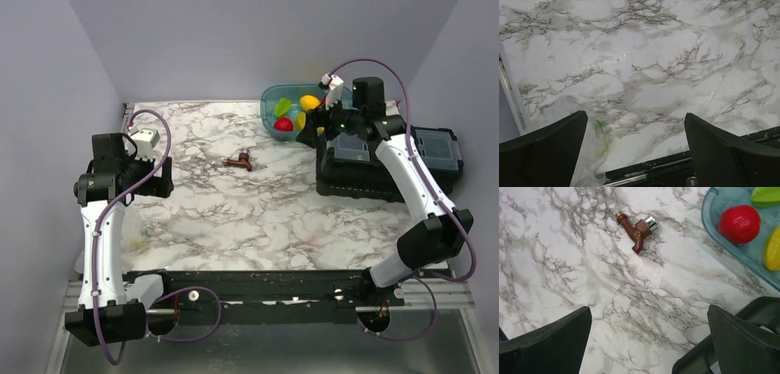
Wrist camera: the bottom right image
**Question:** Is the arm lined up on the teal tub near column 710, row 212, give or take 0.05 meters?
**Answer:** No.

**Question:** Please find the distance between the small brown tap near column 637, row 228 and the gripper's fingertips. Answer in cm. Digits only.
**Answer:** 31.7

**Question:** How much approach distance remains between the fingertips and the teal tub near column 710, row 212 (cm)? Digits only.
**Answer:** 24.8

